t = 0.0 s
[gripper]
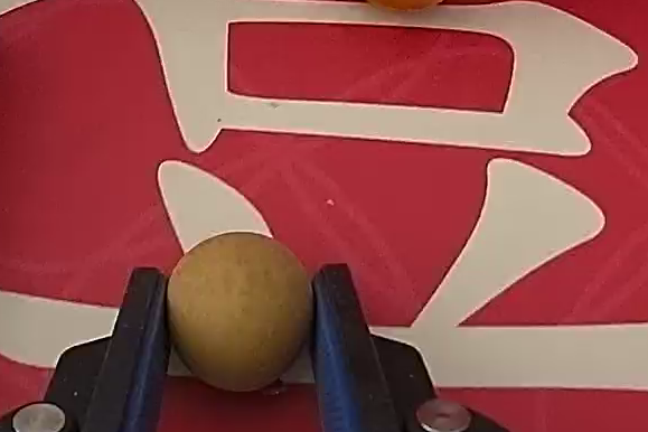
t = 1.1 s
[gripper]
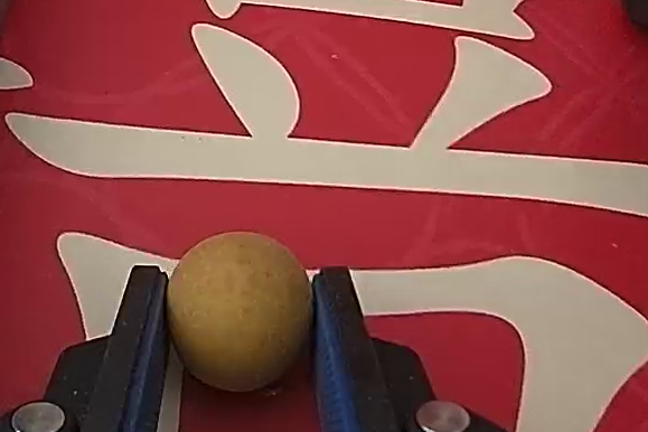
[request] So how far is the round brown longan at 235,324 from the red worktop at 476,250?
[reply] 0.067 m
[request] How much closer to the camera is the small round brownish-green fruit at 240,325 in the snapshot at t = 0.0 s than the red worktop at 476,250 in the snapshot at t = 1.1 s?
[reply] 0.040 m
